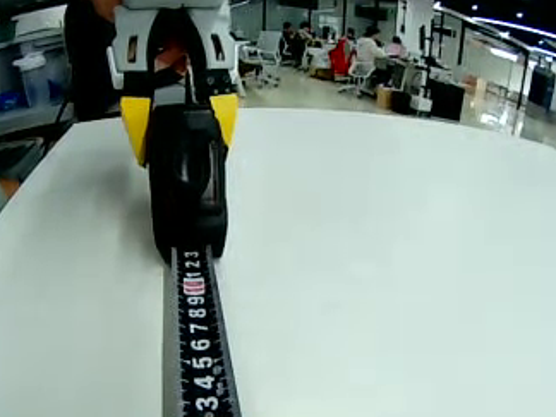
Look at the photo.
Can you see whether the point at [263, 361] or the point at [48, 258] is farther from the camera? the point at [48, 258]
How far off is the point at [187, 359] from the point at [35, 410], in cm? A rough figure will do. 7 cm
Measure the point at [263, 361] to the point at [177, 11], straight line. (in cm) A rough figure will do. 25 cm
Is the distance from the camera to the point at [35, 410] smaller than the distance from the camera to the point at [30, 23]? yes
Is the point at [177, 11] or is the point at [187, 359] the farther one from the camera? the point at [177, 11]
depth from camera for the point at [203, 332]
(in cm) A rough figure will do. 15 cm
